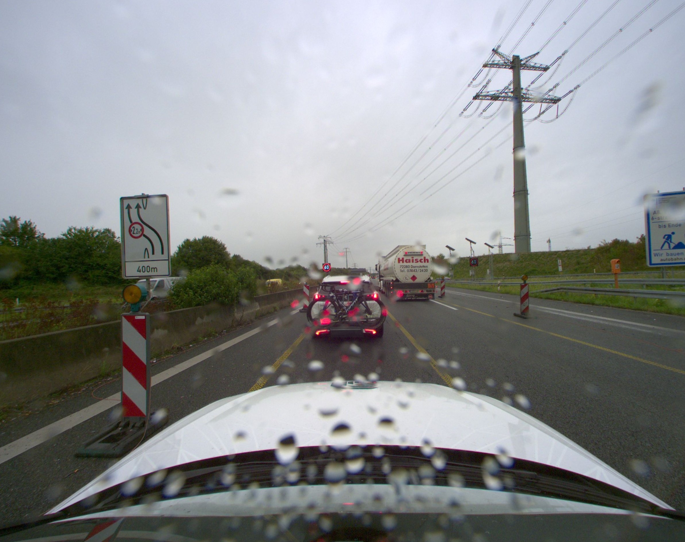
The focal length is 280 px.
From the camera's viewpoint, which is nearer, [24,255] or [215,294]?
[215,294]

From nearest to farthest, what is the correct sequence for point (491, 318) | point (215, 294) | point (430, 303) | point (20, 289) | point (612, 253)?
point (215, 294) < point (491, 318) < point (430, 303) < point (20, 289) < point (612, 253)

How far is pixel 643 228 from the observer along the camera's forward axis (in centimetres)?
1604

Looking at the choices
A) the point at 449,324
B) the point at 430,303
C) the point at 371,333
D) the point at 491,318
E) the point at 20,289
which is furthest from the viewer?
the point at 20,289

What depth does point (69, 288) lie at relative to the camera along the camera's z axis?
44.7 m

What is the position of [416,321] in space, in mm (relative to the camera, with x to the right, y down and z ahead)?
(2430, 1641, 9099)

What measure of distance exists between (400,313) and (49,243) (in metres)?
59.5

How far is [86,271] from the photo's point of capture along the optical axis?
50469 mm

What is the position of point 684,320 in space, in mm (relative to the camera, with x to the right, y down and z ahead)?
(10578, 1499, 8326)

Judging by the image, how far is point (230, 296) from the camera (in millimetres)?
8463

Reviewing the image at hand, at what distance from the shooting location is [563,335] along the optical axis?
21.7ft

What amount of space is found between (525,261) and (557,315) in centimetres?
5770

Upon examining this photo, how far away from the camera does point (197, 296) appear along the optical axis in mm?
8000

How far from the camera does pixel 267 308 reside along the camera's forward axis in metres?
11.7

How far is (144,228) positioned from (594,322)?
12.9m

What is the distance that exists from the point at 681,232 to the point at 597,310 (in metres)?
11.0

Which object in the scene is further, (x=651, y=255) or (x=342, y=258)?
(x=651, y=255)

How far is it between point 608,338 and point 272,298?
11.4 metres

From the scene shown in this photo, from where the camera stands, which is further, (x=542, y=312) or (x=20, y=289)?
(x=20, y=289)

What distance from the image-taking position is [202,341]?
685cm

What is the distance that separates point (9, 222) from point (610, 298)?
252ft

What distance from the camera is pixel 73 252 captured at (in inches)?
1855

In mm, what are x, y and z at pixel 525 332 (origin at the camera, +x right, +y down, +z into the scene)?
(4699, 1572, 7022)
